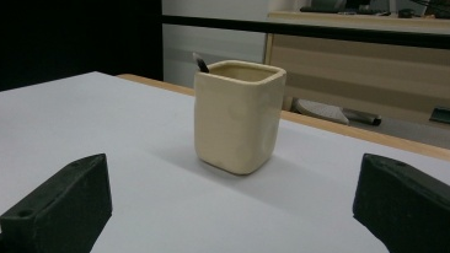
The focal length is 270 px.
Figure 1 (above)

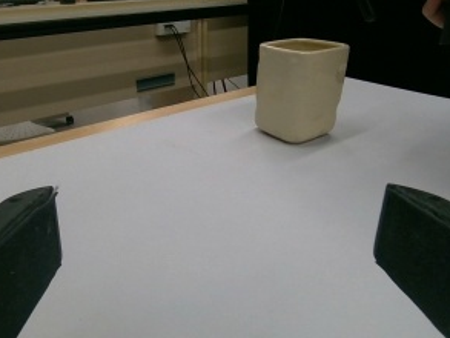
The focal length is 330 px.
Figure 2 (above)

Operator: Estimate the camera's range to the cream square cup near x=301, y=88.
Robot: 14.5 inches
